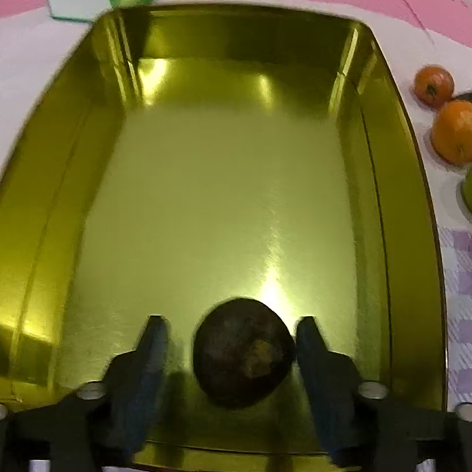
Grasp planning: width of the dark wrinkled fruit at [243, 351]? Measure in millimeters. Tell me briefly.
The true width of the dark wrinkled fruit at [243, 351] is 37mm.
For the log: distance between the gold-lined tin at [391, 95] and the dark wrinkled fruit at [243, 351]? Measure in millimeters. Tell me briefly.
distance from the gold-lined tin at [391, 95] to the dark wrinkled fruit at [243, 351] is roughly 142mm
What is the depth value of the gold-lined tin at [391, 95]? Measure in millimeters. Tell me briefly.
In this image, the depth of the gold-lined tin at [391, 95] is roughly 153mm.
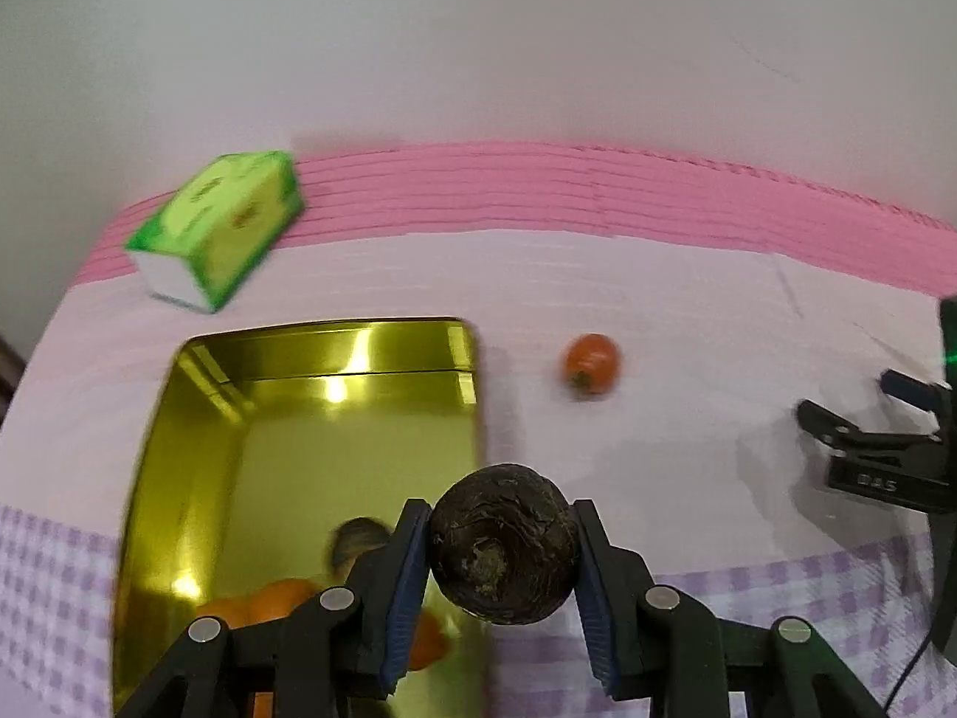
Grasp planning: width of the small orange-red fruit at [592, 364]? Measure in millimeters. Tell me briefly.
The true width of the small orange-red fruit at [592, 364] is 33mm.
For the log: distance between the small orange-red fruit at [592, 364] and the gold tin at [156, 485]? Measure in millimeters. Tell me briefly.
distance from the small orange-red fruit at [592, 364] to the gold tin at [156, 485] is roughly 242mm
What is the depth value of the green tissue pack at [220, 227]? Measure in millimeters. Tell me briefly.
In this image, the depth of the green tissue pack at [220, 227] is roughly 264mm.
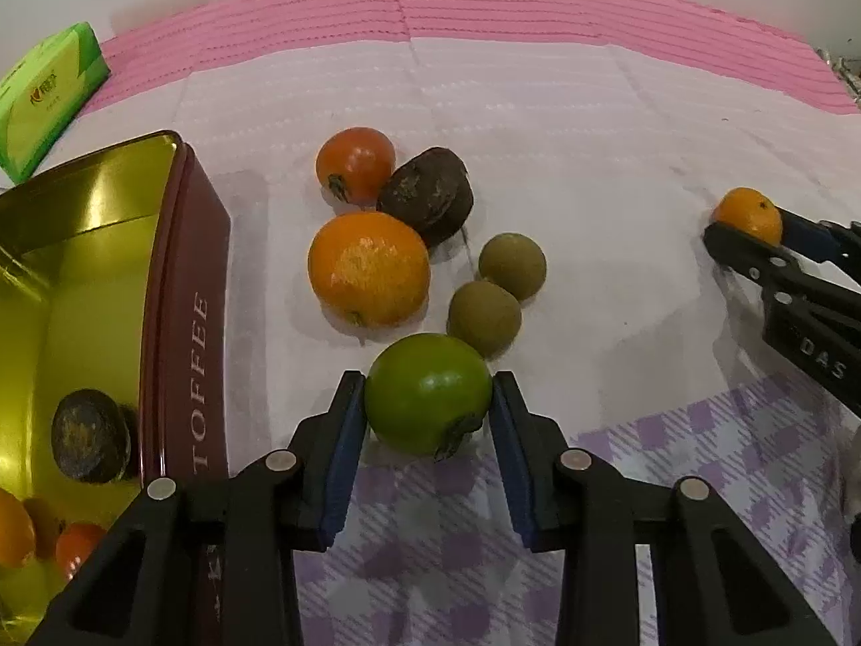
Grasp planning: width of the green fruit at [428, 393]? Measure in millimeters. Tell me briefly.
The true width of the green fruit at [428, 393] is 34mm.
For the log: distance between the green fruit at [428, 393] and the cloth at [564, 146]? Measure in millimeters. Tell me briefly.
distance from the green fruit at [428, 393] to the cloth at [564, 146] is roughly 152mm
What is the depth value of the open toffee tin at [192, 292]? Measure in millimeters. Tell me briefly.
In this image, the depth of the open toffee tin at [192, 292] is roughly 120mm.
